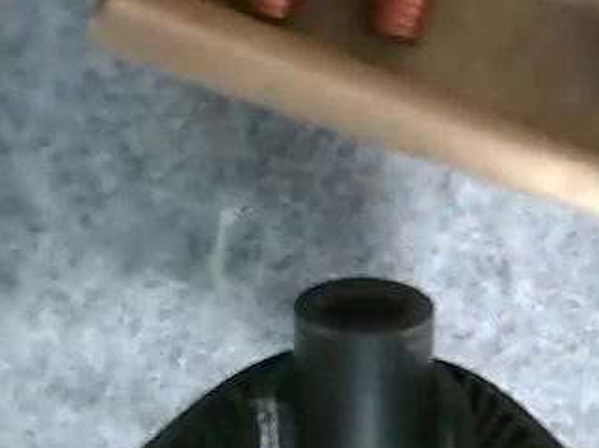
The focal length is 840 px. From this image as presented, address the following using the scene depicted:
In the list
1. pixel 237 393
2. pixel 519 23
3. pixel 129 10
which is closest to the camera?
pixel 129 10

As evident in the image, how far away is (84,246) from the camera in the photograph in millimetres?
151

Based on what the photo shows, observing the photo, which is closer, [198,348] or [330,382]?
[330,382]

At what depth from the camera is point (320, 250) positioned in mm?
150

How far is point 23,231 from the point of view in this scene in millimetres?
151

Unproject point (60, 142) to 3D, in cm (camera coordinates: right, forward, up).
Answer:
(-4.0, 14.8, 1.4)

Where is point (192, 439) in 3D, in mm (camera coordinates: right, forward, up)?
(-13, 107, -27)

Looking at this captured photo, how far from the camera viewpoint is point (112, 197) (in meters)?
0.149

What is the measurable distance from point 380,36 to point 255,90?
0.050 meters

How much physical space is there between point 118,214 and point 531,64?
0.076 meters

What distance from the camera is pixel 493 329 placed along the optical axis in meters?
0.152

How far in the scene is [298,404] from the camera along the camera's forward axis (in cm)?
11.6

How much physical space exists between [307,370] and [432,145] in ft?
0.121

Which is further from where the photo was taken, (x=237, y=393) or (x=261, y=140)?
(x=261, y=140)

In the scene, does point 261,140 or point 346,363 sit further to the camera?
point 261,140

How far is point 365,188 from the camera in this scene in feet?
0.483

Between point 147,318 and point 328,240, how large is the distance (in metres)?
0.035

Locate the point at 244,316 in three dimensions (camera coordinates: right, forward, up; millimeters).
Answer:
(-10, 153, -17)

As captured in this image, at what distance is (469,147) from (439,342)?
6.6 cm

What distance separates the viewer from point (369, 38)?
5.51 inches

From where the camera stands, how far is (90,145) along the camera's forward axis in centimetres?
14.8

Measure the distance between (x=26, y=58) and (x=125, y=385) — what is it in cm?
5.9

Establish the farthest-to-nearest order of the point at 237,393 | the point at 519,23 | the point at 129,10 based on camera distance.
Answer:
the point at 519,23
the point at 237,393
the point at 129,10
